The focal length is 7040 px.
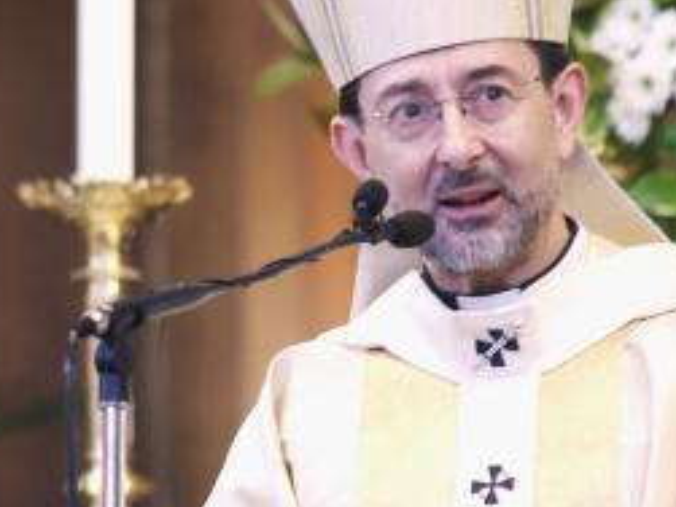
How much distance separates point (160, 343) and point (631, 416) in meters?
6.82

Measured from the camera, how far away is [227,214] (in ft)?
45.3

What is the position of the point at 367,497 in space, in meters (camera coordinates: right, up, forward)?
(0.03, -0.24, 7.08)

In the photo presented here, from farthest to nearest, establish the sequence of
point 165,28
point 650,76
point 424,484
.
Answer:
point 165,28
point 650,76
point 424,484

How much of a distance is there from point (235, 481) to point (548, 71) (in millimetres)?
523

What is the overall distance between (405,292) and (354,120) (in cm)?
22

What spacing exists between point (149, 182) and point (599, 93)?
191 centimetres

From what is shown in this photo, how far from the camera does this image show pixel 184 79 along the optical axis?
1383 centimetres

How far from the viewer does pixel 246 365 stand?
13.8m

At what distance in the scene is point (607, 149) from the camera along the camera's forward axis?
9104 millimetres

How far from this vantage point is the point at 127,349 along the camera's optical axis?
18.9 feet

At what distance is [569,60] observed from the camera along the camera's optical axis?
7.20 m

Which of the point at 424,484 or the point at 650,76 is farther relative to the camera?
the point at 650,76

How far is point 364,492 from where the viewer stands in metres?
7.08

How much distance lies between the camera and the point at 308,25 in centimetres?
751

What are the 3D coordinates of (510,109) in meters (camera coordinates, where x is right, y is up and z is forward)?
(0.17, 0.14, 6.96)

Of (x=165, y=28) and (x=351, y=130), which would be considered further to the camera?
(x=165, y=28)

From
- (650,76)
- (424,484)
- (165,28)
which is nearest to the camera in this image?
(424,484)

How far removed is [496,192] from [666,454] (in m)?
0.32

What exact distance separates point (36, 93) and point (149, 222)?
7.01 metres

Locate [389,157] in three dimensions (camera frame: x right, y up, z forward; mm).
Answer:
(51, 95, 6963)

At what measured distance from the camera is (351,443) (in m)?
7.15
